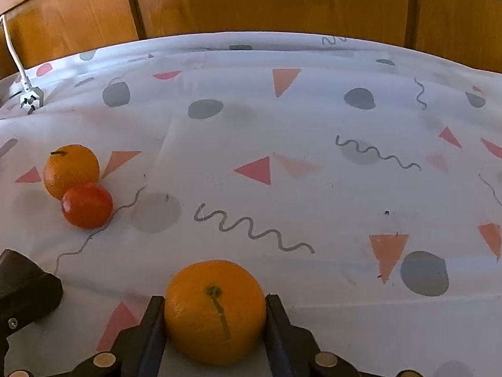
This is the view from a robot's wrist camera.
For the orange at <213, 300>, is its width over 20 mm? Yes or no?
Yes
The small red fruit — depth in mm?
155 mm
